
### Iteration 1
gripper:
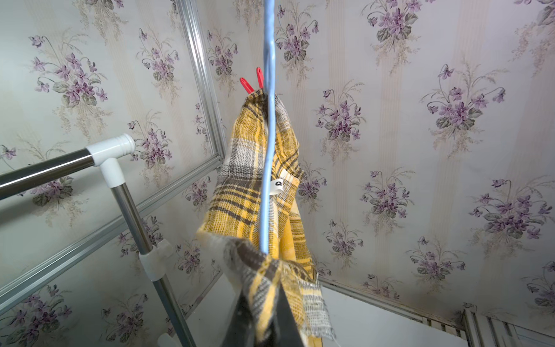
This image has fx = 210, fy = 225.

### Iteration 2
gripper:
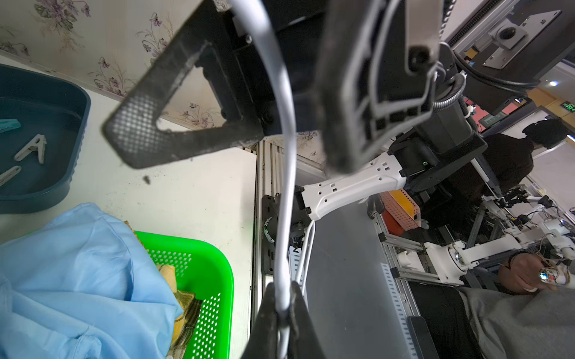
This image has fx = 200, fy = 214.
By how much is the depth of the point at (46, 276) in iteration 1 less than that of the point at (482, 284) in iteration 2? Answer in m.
0.699 meters


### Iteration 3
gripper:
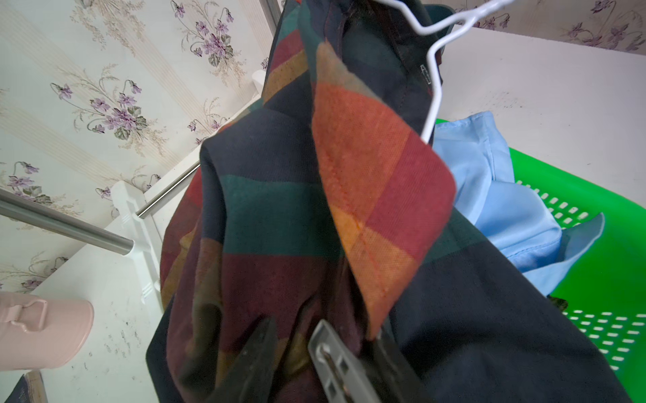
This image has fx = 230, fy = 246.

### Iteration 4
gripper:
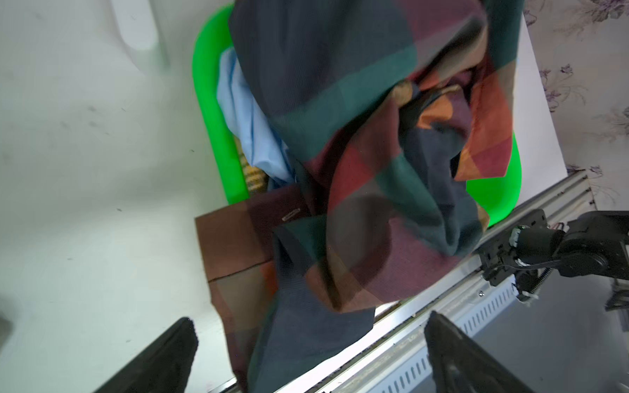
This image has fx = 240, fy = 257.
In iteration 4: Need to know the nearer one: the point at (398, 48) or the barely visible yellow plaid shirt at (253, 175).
The point at (398, 48)

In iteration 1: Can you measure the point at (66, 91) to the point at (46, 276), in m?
0.332 meters

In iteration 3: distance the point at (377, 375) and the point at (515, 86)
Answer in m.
0.487 meters

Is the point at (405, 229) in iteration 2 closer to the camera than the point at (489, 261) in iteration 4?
No

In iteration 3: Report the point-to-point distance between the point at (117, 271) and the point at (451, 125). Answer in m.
0.558 meters

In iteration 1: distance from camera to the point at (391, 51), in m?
0.458 meters

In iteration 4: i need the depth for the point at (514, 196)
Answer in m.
0.313 meters

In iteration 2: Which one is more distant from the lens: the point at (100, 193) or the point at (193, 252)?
The point at (100, 193)

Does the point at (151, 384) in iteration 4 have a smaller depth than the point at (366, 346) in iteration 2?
Yes

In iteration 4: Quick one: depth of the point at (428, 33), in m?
0.135 meters

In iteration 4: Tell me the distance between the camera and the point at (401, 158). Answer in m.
0.137 meters

